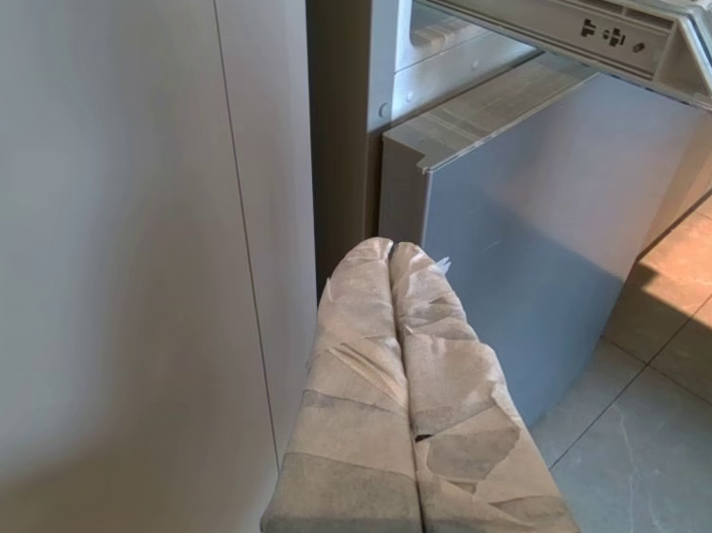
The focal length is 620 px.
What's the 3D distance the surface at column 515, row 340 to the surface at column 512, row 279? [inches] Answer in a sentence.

The 3D distance between the surface at column 515, row 340 and the surface at column 512, row 279 comes to 5.9 in.

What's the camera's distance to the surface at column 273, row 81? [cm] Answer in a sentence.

Measured from the camera, the surface at column 273, row 81 is 40.2 cm away.

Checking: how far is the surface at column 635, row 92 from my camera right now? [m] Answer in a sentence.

Along the camera's viewing axis, the surface at column 635, row 92 is 0.645 m out.

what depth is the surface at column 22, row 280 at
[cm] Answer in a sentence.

The estimated depth of the surface at column 22, row 280 from the camera is 33.7 cm.

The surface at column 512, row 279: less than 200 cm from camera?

yep

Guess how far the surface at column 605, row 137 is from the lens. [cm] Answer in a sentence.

The surface at column 605, row 137 has a depth from the camera of 64.8 cm.

